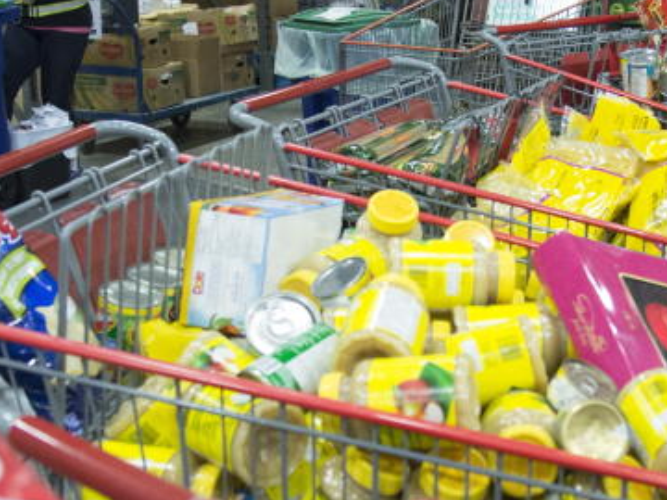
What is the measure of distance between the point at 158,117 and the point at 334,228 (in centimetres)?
551

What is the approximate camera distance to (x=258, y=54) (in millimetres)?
9451

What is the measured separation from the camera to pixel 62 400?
6.80 ft

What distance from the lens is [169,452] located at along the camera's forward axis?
2124 mm

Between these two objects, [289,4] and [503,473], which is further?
[289,4]

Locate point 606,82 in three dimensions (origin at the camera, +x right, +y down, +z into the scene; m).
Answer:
(1.13, -0.69, 4.84)

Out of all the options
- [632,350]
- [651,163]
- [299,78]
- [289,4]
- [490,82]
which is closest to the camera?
[632,350]

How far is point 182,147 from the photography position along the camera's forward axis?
27.1ft

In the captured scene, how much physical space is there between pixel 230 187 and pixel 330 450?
1.20m

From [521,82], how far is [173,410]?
2.88m

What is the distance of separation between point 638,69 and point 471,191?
1.97 metres

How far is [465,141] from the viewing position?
140 inches

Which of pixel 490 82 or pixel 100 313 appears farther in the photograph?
pixel 490 82

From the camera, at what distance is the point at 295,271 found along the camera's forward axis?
259cm

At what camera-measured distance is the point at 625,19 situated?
18.5 feet

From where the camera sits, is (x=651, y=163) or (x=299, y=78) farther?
(x=299, y=78)

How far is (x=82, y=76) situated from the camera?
8145 millimetres

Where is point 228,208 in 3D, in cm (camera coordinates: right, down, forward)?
(-22, -9, 261)

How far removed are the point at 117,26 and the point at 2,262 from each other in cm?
546

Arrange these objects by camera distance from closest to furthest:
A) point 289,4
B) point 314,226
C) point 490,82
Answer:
point 314,226, point 490,82, point 289,4

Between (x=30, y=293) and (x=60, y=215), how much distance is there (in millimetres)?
197

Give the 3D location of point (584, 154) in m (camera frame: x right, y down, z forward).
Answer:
(0.75, -0.29, 3.50)

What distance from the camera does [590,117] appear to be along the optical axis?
4.33m
